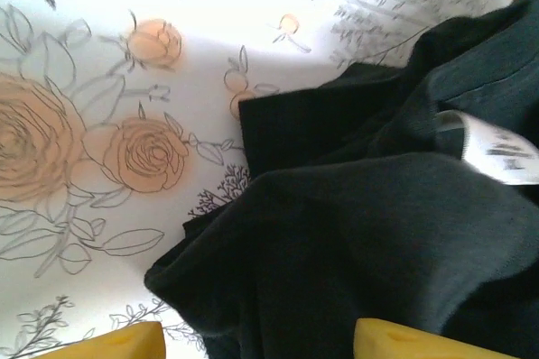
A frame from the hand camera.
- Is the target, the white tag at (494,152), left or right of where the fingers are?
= right
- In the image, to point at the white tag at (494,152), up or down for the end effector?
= up
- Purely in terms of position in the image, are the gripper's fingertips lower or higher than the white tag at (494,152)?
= lower
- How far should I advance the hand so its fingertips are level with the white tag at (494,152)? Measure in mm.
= 37
